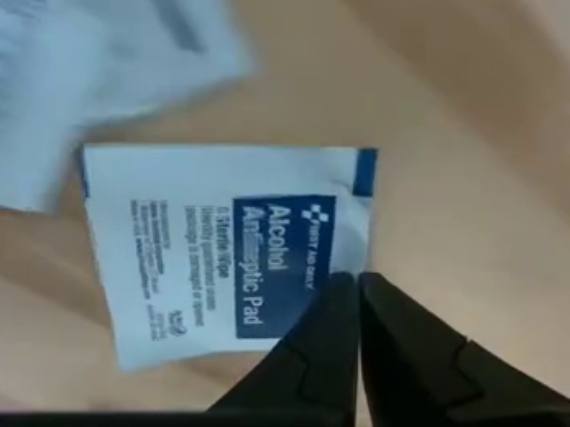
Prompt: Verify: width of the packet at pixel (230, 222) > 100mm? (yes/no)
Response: No.

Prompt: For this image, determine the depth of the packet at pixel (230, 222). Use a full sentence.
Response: The distance between the lens and the packet at pixel (230, 222) is 10.2cm.

